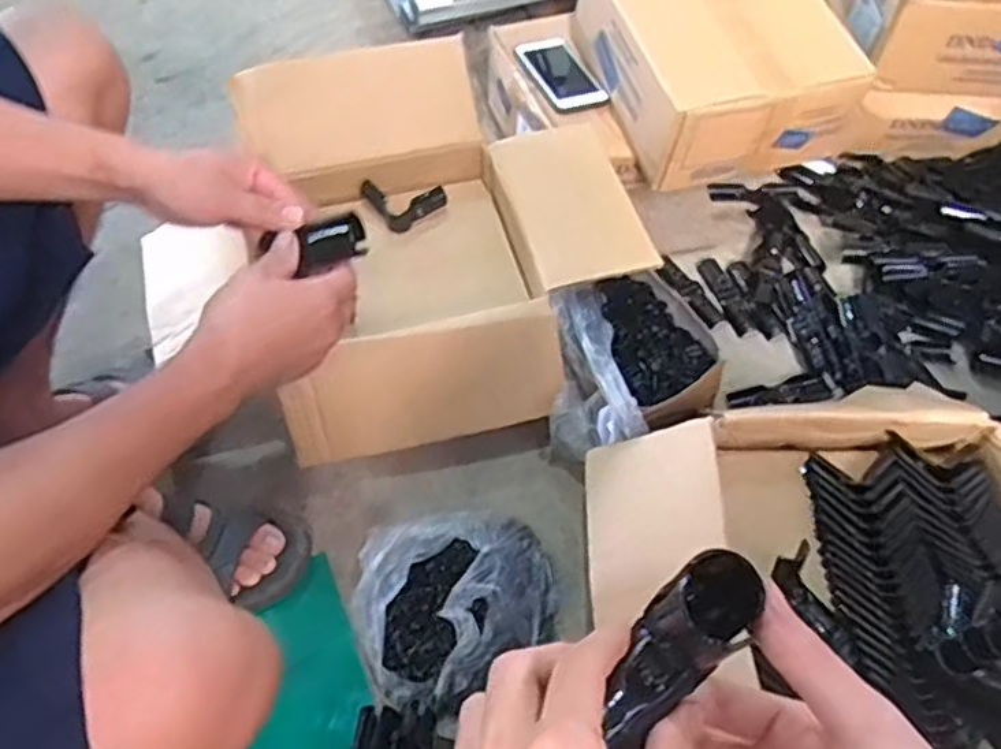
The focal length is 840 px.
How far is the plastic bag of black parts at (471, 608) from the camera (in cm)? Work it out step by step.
Edges: (350, 609), (557, 609)
True size ≈ 20.0 cm
Apparent size = 557 - 350 = 207 px
Depth = focal length * true size / apparent size = 840 * 20.0 / 207 = 81.2 cm
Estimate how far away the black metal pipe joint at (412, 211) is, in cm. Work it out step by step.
Edges: (360, 195), (447, 202)
True size ≈ 11.0 cm
Apparent size = sqrt((447 - 360)^2 + (202 - 195)^2) = 87 px
Depth = focal length * true size / apparent size = 840 * 11.0 / 87 = 106.2 cm
